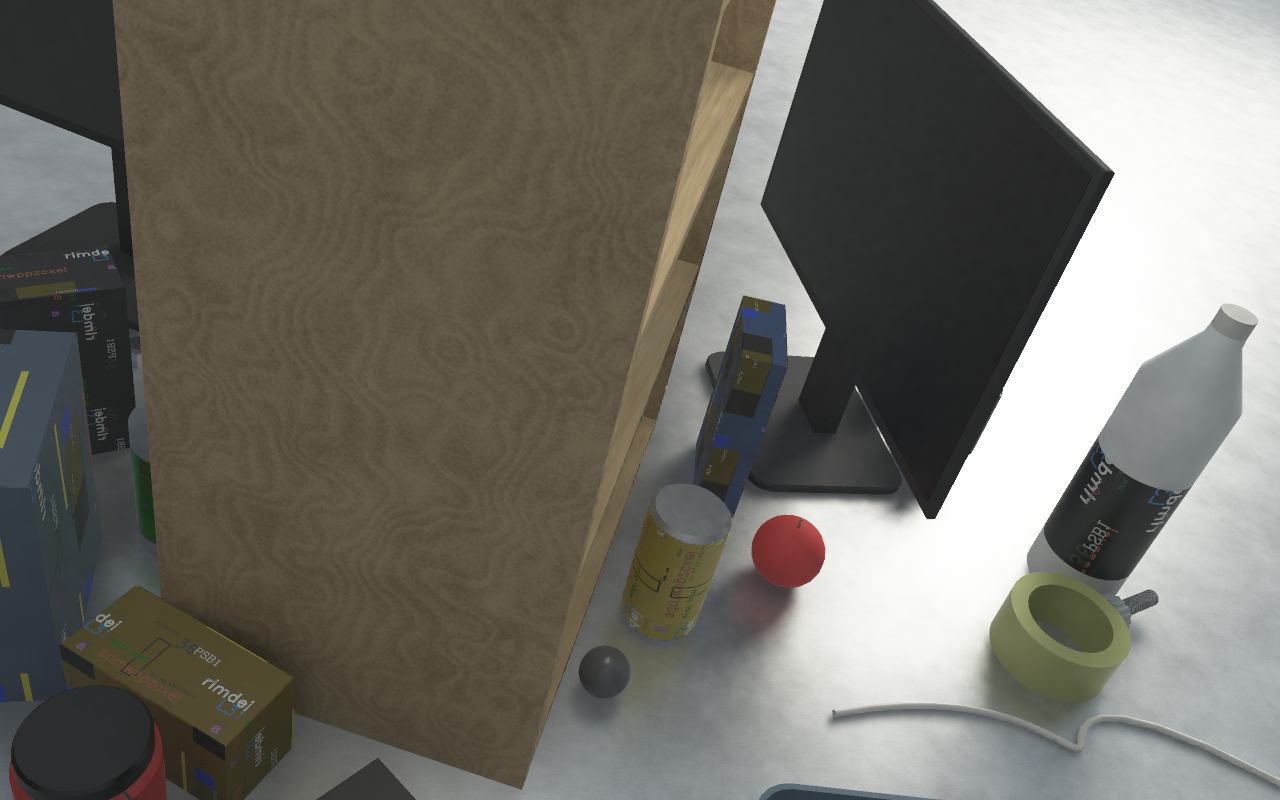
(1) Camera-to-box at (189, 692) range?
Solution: 691 millimeters.
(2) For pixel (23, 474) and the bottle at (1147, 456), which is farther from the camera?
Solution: The bottle at (1147, 456).
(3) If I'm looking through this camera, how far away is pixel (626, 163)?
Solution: 487 millimeters.
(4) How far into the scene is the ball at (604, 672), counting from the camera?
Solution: 825 millimeters.
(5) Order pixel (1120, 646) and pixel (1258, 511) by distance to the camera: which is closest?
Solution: Pixel (1120, 646).
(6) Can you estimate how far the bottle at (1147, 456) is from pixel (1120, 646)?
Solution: 164 millimeters.
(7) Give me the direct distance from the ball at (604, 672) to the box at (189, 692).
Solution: 289 millimeters.
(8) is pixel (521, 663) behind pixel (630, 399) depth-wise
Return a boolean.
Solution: False
